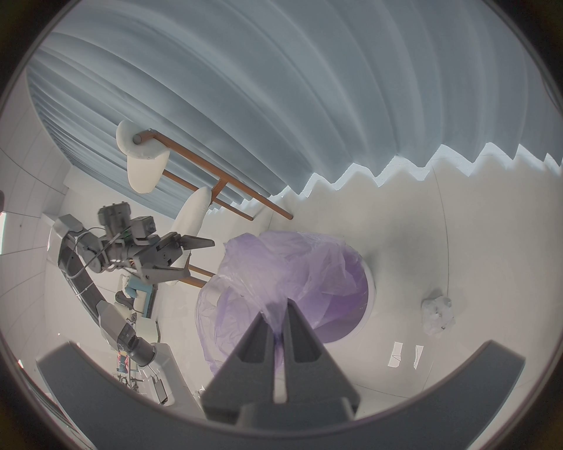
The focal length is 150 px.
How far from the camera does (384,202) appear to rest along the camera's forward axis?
484 millimetres

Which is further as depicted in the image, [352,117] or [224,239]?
[224,239]

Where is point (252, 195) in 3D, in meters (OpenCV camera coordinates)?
(-0.114, -0.128, 0.619)

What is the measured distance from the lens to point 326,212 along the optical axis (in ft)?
2.119

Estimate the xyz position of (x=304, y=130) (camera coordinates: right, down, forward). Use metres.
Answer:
(0.080, -0.323, 0.455)

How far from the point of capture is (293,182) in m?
0.720

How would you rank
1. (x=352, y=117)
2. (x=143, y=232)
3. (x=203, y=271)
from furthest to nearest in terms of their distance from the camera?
1. (x=203, y=271)
2. (x=352, y=117)
3. (x=143, y=232)

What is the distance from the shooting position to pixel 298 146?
0.584 meters

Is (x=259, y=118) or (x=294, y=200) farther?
(x=294, y=200)

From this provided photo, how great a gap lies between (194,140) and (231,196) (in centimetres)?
53.7

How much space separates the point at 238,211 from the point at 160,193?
1.377m

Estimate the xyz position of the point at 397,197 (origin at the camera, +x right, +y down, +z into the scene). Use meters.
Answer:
(0.419, -0.102, 0.453)

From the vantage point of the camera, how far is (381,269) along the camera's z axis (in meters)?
0.416

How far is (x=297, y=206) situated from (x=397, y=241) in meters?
0.487

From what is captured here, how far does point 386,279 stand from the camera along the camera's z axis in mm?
393

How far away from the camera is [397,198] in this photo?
0.453 meters

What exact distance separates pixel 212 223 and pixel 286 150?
1182 mm

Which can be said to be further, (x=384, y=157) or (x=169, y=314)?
(x=169, y=314)

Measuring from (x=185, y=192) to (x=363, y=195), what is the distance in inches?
60.26

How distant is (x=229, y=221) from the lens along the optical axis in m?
1.241

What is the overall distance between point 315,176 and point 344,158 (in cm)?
20.2

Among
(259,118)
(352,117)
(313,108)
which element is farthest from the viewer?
(259,118)

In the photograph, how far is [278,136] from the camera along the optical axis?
1.880ft
